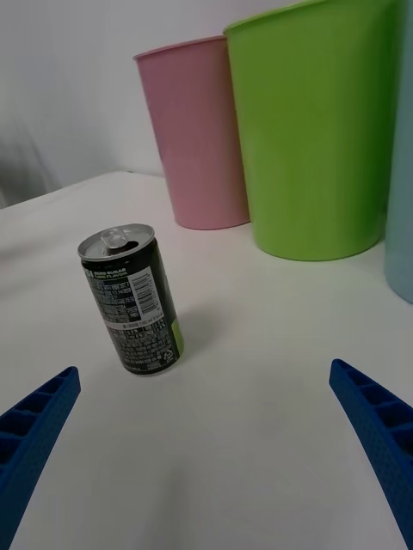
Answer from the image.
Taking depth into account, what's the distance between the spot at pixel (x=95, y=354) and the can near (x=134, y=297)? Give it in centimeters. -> 9.8 cm
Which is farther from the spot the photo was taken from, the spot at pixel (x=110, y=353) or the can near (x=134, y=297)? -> I'd go with the spot at pixel (x=110, y=353).
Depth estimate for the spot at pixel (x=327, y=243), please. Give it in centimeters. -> 34.5 cm, roughly.
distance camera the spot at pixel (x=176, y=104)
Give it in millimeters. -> That's 396 mm.
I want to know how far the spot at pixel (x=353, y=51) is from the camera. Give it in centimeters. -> I'd say 25.7 cm.
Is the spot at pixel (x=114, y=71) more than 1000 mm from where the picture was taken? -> No.
